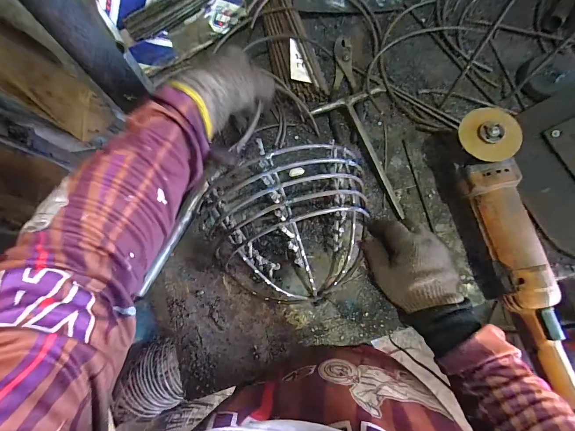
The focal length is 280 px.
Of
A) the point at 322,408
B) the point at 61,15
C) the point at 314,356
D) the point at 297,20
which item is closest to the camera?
the point at 322,408

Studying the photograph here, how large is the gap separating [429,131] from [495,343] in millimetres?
309

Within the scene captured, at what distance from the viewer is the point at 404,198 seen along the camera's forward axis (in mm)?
433

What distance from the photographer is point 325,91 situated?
0.474m

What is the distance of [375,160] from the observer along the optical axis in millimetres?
435

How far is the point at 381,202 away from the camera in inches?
17.13

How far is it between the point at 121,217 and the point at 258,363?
0.262 metres

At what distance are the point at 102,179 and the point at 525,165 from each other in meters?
0.544

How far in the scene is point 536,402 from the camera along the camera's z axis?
0.256m

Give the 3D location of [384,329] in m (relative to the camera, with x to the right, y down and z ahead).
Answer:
(0.130, 0.154, 0.379)

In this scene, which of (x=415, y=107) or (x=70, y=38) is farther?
(x=415, y=107)

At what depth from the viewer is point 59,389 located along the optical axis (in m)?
0.161

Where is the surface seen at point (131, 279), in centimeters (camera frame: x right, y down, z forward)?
(-14.2, 5.8, 25.7)

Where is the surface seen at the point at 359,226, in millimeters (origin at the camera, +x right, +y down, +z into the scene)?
(109, 17, 428)

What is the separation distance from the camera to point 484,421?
27.2 cm

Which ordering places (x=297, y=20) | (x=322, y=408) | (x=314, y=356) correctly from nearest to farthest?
(x=322, y=408) < (x=314, y=356) < (x=297, y=20)

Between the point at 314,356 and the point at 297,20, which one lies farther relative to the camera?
the point at 297,20

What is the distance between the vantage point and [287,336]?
1.270 ft

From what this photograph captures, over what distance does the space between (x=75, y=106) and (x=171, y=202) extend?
34.41 inches

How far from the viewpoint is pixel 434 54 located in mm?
492

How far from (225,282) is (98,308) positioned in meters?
0.205

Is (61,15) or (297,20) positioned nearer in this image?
(61,15)

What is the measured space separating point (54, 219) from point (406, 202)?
420mm
